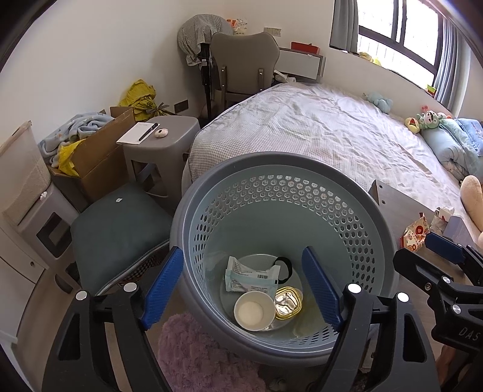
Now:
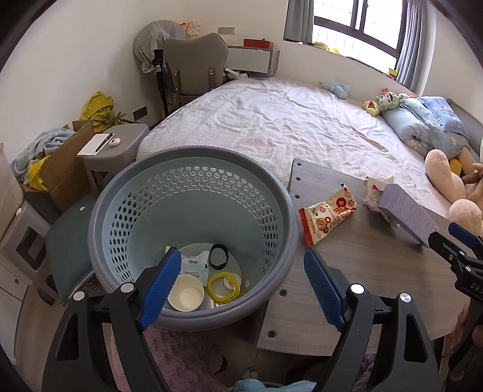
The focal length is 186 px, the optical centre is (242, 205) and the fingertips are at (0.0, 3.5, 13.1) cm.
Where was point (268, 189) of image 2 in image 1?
[366, 211]
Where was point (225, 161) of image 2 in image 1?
[321, 175]
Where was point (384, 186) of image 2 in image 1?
[449, 217]
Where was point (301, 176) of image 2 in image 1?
[385, 199]
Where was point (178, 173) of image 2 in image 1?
[266, 181]
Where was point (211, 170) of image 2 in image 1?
[303, 183]
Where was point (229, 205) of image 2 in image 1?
[311, 220]
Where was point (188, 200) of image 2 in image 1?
[266, 209]
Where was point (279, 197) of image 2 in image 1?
[379, 222]
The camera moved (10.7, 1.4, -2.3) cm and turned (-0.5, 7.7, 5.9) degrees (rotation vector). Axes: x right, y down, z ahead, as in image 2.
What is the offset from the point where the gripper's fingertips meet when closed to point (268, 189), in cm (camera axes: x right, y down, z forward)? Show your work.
Match in image 1: (366, 211)
Lens distortion: too large to triangulate
Depth by eye ≈ 26.5 cm
Right of the camera ≈ 3.8 cm
Down from the camera ≈ -2.4 cm
From the fingertips = (right, down, depth) − fingertips = (3.8, -2.4, 26.5) − (0.0, 3.5, 13.1) = (3.8, -5.9, 13.4) cm
If I closed now, would that point be between the fingertips? no
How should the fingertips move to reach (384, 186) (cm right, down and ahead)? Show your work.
Match in image 1: (449, 217)
Lens distortion: too large to triangulate
Depth by eye ≈ 23.4 cm
Right of the camera ≈ 22.8 cm
Down from the camera ≈ -3.1 cm
From the fingertips = (right, down, depth) − fingertips = (22.8, -3.1, 23.4) − (0.0, 3.5, 13.1) = (22.8, -6.6, 10.3) cm
If I closed now, would that point be between the fingertips? no
